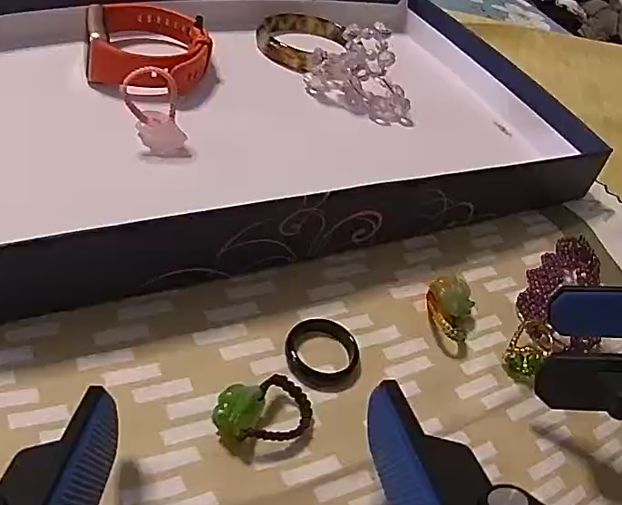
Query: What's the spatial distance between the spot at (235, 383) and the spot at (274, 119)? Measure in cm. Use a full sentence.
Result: The vector from the spot at (235, 383) to the spot at (274, 119) has a length of 13.6 centimetres.
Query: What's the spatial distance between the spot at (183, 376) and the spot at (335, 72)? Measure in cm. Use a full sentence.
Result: The vector from the spot at (183, 376) to the spot at (335, 72) has a length of 17.9 centimetres.
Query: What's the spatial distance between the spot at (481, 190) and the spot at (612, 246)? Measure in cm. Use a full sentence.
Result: The vector from the spot at (481, 190) to the spot at (612, 246) has a length of 9.3 centimetres.
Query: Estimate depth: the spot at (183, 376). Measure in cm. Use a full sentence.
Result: The spot at (183, 376) lies at roughly 15.1 centimetres from the camera.
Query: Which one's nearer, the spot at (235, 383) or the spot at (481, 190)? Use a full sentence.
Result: Weighing the spot at (235, 383) against the spot at (481, 190) for camera distance, the nearer is the spot at (235, 383).
